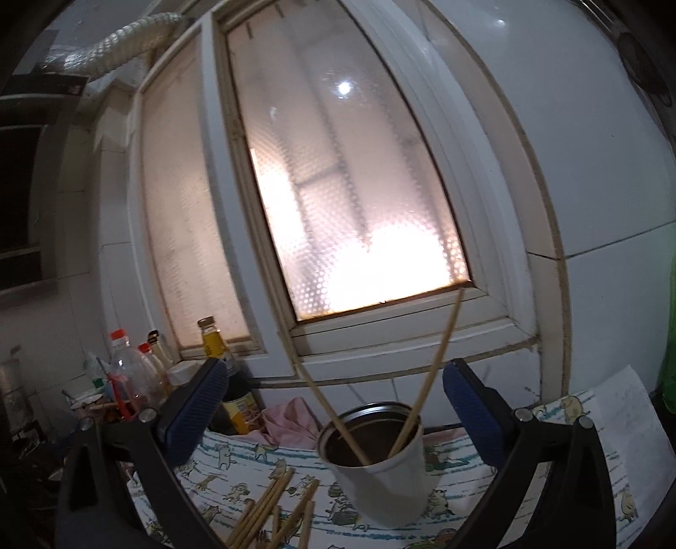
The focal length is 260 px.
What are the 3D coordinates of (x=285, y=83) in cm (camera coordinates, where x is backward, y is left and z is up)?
(-39.3, 10.1, 40.1)

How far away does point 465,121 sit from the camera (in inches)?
9.31

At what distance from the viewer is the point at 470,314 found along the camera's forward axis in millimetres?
329

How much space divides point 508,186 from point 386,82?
0.885 feet

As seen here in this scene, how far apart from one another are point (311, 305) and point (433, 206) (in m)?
0.264

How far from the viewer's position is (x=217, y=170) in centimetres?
37.0

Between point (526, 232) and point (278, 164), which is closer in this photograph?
point (526, 232)

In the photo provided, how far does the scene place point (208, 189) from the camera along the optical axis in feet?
1.408

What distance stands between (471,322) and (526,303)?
0.308ft

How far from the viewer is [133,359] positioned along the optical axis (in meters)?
0.321

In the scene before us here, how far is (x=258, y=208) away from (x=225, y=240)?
0.271 ft

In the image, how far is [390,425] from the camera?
0.211m

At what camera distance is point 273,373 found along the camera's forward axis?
0.397 m

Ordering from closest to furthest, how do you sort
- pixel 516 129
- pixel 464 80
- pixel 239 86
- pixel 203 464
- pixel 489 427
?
pixel 489 427 → pixel 516 129 → pixel 464 80 → pixel 203 464 → pixel 239 86

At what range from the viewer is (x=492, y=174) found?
0.238m

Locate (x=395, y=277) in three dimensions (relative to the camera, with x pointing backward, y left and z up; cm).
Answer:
(-39.2, -9.1, 1.2)

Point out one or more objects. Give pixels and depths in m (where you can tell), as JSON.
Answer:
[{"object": "green bottle", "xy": [669, 338]}, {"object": "cartoon-print cloth", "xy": [485, 477], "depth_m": 0.173}]

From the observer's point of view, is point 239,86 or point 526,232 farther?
point 239,86
